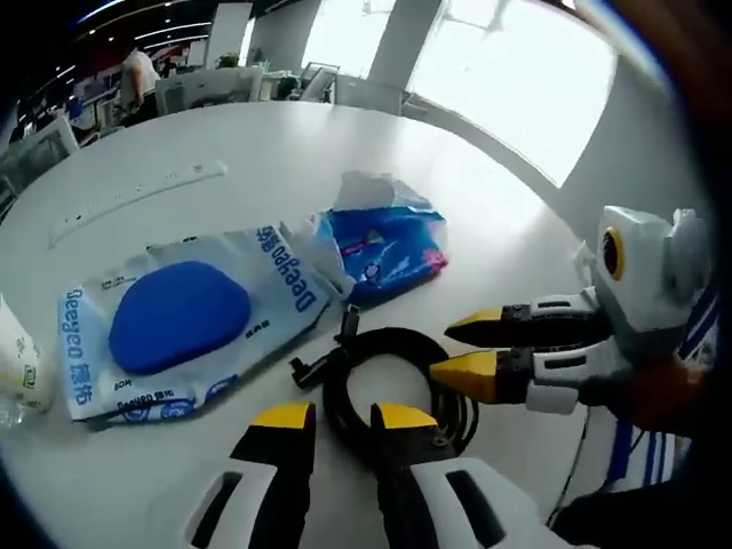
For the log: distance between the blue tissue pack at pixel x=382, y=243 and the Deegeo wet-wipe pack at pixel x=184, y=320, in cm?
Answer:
approximately 16.8 cm
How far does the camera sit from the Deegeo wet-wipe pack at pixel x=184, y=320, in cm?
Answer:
approximately 14.1 cm
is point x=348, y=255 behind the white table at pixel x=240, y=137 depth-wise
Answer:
no
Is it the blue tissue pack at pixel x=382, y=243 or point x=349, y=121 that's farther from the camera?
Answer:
point x=349, y=121
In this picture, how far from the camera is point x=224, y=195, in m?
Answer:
approximately 0.245 m
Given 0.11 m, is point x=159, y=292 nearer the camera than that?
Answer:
no
